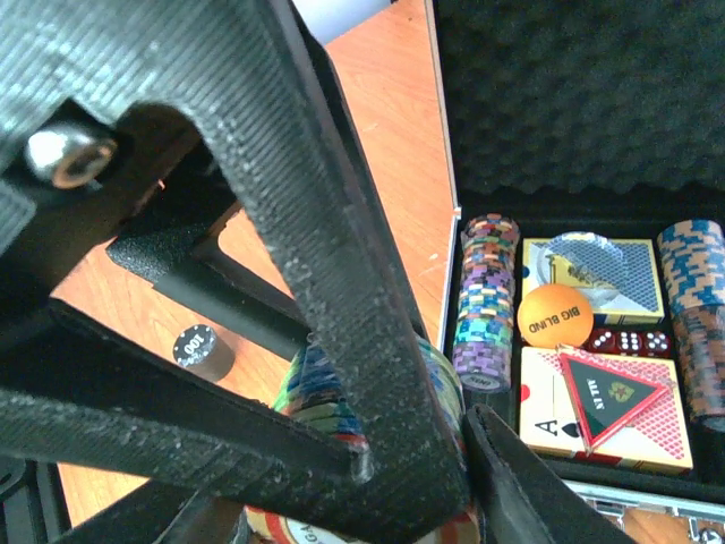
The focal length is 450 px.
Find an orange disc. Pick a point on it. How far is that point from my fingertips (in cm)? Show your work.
Where the fingertips would meet: at (369, 421), depth ≈ 9.6 cm
Orange disc: at (555, 312), depth ≈ 30.4 cm
Forward = object depth − fingertip depth = 30.4 − 9.6 = 20.8 cm
Right of the fingertips ≈ 13.2 cm
Down from the fingertips ≈ -0.3 cm
Total distance = √(forward² + right² + down²) = √(20.8² + 13.2² + (-0.3)²) = 24.6 cm
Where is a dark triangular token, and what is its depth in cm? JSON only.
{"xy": [610, 397], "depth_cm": 26.7}
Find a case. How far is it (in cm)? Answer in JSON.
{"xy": [582, 110], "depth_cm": 28.0}
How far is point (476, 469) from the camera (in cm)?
6.8
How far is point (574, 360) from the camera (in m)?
0.285
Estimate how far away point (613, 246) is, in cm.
32.4
